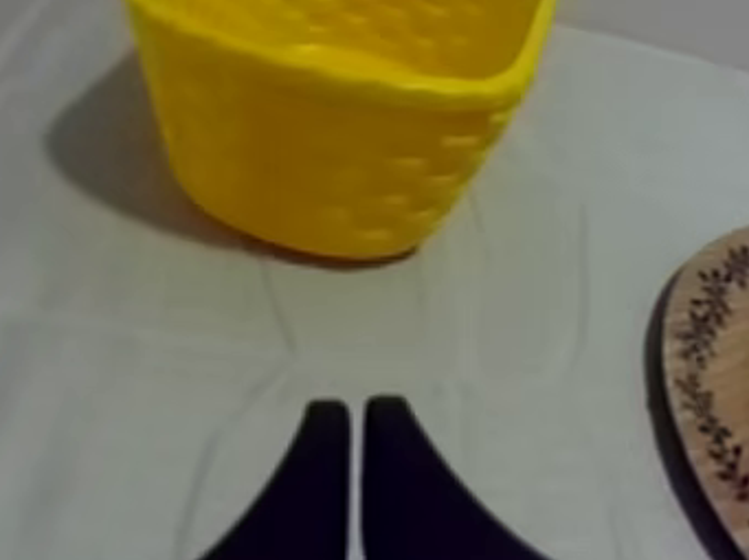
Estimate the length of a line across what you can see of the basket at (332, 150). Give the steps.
Actual size ≈ 17.9 cm
Edges: (127, 2), (506, 128)
Apparent size = √((506 − 127)² + (128 − 2)²) = 399 px
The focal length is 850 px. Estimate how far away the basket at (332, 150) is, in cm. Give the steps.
Distance = focal length × actual size / apparent size = 850 × 17.9 / 399 = 38.1 cm
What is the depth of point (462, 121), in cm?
35.6
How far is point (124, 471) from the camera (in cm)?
31.7
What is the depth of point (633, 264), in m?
0.465
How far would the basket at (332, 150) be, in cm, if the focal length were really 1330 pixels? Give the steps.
Distance = focal length × actual size / apparent size = 1330 × 17.9 / 399 = 59.7 cm
